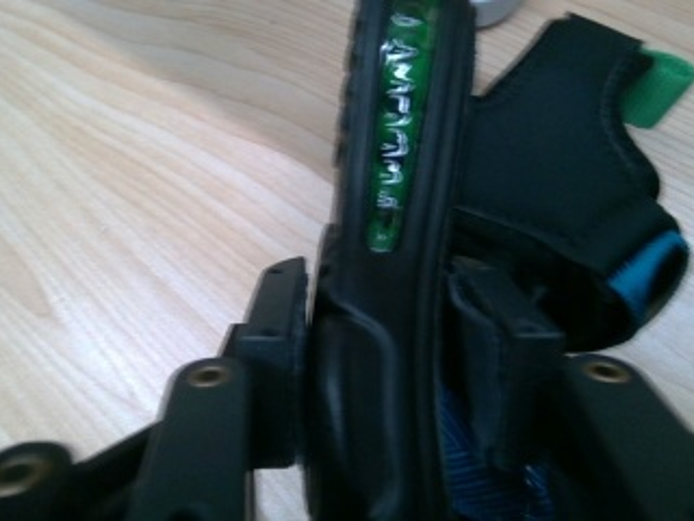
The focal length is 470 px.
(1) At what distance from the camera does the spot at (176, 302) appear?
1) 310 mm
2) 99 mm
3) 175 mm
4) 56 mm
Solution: 3
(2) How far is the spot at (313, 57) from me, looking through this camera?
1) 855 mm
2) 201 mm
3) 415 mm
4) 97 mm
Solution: 2
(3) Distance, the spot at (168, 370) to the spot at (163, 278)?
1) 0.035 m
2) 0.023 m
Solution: 1
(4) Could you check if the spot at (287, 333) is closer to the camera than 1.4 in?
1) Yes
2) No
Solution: 2
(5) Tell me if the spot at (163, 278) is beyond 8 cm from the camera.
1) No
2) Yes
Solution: 2
